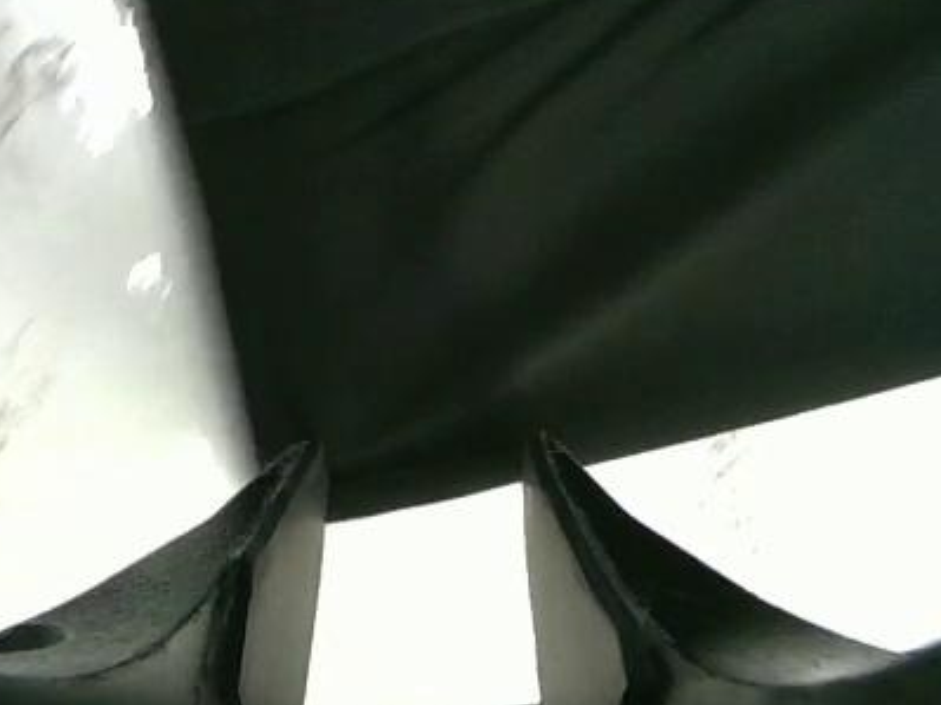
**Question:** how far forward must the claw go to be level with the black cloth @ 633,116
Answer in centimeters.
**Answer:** 3.2 centimeters

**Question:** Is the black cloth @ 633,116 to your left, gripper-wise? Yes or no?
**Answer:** no

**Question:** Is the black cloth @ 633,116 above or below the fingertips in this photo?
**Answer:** above

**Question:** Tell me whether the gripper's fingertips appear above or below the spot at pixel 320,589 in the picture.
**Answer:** above

